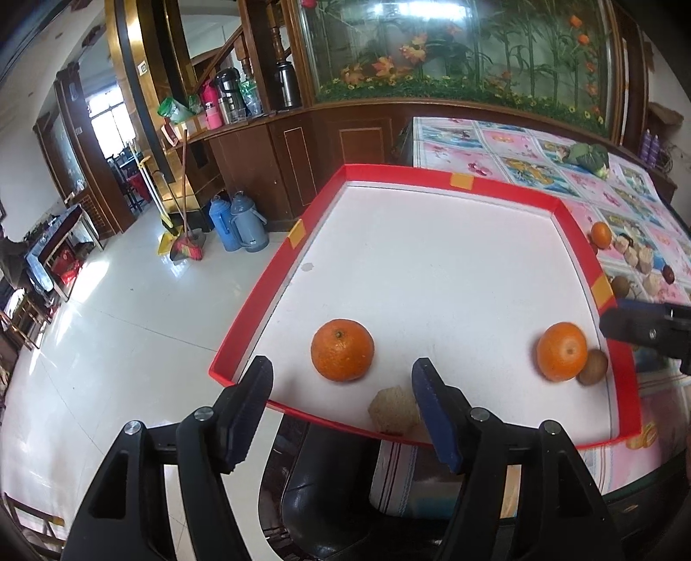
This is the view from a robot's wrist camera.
Depth to the spot at column 254, row 367, please. Roughly is fine.
11 cm.
What's the depth to the spot at column 529, row 237? Roughly is fine.
21 cm.
is the spot at column 255, row 161 closer than 200 cm to the camera
Yep.
